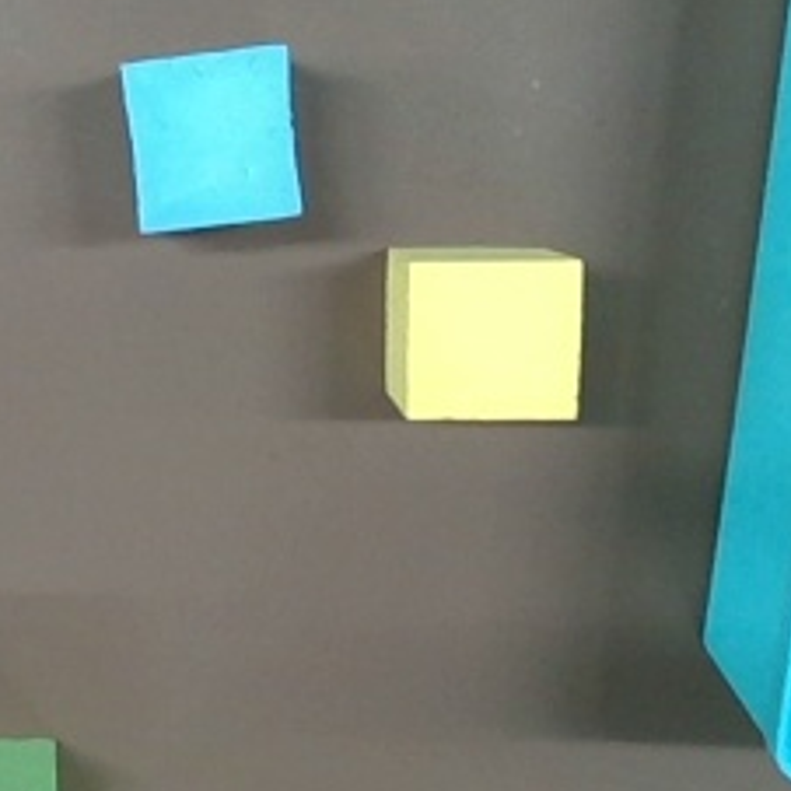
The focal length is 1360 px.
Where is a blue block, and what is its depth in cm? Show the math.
Location: (208, 113)
Opposite edges: (204, 55), (223, 225)
Span in the image = √((223 - 204)² + (225 - 55)²) = 171 px
Actual span ≈ 6.0 cm
Depth = focal length · actual span / span in the image = 1360 · 6.0 / 171 = 47.7 cm
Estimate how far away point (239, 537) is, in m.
0.575
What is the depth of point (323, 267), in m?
0.550
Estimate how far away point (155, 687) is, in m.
0.589
